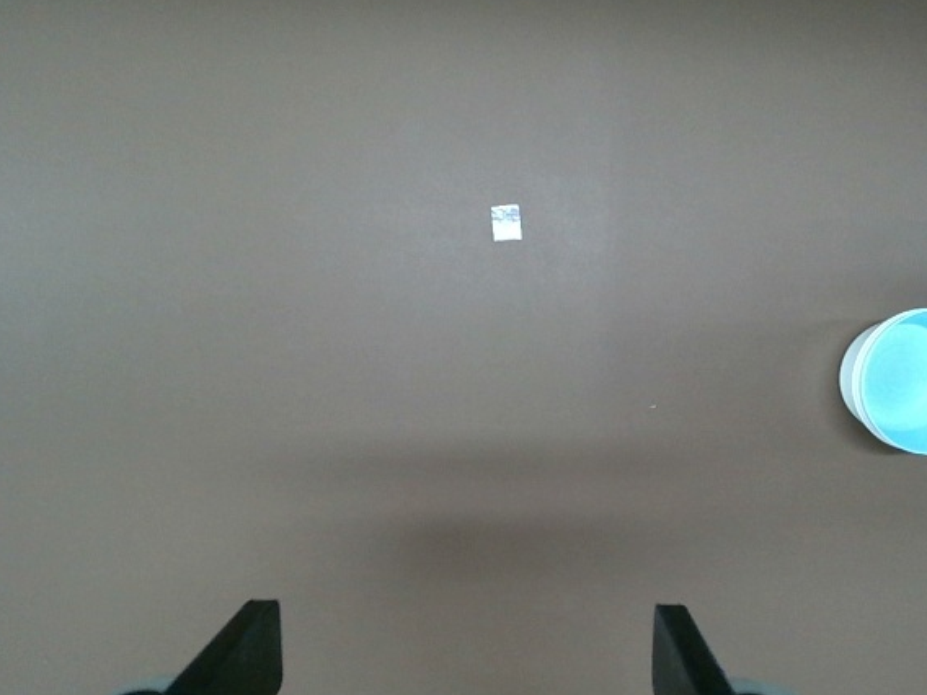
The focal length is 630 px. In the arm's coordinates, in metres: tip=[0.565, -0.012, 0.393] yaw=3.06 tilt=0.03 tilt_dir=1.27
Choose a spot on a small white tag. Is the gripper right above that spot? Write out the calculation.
Small white tag: pixel (506, 219)
Spot straight below the gripper: (501, 394)
Gap right in the picture ≈ 0.009 m
Gap up in the picture ≈ 0.153 m
Picture right, in the arm's axes = (cos(yaw), sin(yaw)) = (cos(3.06), sin(3.06)) = (-0.997, 0.082)
Picture up, in the arm's axes = (-sin(yaw), cos(yaw)) = (-0.082, -0.997)
Move = gap right × picture right + gap up × picture up = 0.009 × (-0.997, 0.082) + 0.153 × (-0.082, -0.997) = (-0.022, -0.152) m
New position = tip + move = (0.565, -0.012) + (-0.022, -0.152) = (0.543, -0.164) m
Length of the move = √((-0.022)² + (-0.152)²) = 0.154 m
Lined up (within 0.02 m)? 0.154 ≥ 0.02, so no
